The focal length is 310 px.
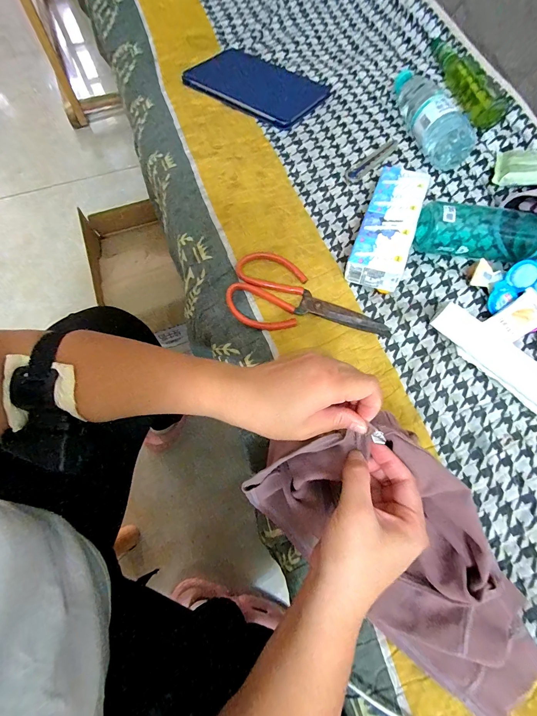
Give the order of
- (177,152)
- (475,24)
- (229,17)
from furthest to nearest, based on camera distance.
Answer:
1. (229,17)
2. (475,24)
3. (177,152)

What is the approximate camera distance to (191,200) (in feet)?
1.572

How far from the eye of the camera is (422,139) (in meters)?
0.525

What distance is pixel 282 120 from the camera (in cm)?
56.7

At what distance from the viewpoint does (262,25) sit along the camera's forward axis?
28.06 inches

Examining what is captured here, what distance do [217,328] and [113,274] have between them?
39.9cm

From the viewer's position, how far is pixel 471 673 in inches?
11.01

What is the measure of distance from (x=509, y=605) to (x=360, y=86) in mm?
850

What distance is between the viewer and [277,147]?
1.735 ft

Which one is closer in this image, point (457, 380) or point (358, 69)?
point (457, 380)

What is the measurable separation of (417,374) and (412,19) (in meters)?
0.811

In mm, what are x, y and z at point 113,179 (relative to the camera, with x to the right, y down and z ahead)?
(-536, -617, 1059)

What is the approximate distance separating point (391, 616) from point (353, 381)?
0.839 ft

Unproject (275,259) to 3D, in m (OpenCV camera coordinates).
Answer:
(0.010, -0.139, 0.434)

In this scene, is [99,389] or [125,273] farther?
[125,273]

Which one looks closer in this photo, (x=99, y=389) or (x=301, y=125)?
(x=99, y=389)

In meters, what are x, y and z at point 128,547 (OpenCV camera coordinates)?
(-0.301, 0.407, 0.660)

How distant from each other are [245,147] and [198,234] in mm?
199

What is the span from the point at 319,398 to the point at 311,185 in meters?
0.422

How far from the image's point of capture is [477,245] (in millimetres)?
484

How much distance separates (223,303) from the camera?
1.412 feet

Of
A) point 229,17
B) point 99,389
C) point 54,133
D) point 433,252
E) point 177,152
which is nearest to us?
point 99,389

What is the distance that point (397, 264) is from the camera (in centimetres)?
40.5
